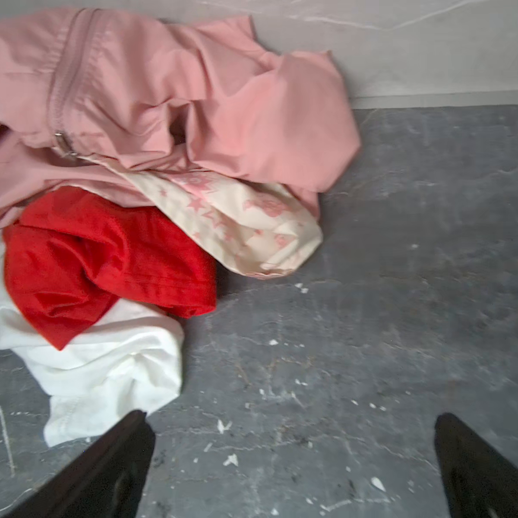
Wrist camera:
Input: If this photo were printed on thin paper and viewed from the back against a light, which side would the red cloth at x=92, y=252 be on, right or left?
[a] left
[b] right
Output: b
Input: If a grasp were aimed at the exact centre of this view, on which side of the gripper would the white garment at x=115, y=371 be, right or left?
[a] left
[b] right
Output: a
